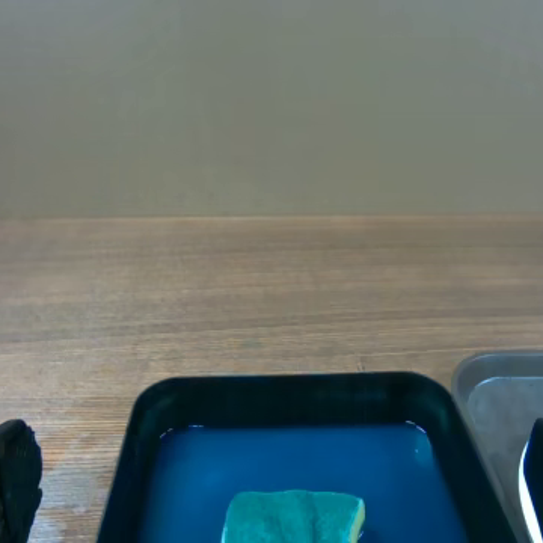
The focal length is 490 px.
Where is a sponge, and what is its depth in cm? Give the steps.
Location: (293, 515)
Opposite edges: (227, 516), (364, 516)
Size in the image = 364 - 227 = 137 px
True size ≈ 6.5 cm
Depth = focal length * true size / size in the image = 490 * 6.5 / 137 = 23.2 cm
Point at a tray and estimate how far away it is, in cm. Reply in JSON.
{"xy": [515, 386], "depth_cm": 34.9}
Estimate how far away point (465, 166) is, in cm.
59.1
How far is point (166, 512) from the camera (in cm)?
26.5
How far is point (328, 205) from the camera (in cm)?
61.1
